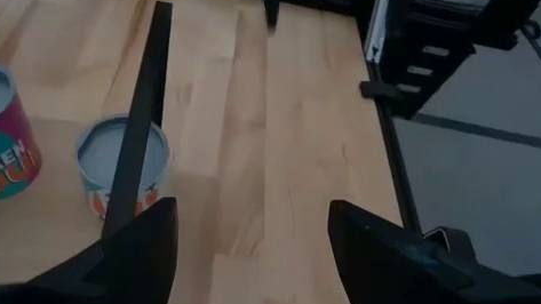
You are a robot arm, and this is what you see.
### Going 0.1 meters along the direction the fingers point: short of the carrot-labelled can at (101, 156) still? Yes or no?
yes

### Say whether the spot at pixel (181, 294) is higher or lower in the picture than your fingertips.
lower

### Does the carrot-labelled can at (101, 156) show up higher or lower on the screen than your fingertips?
higher

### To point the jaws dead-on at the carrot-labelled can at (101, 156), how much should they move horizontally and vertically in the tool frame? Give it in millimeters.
100 millimeters left and 35 millimeters down

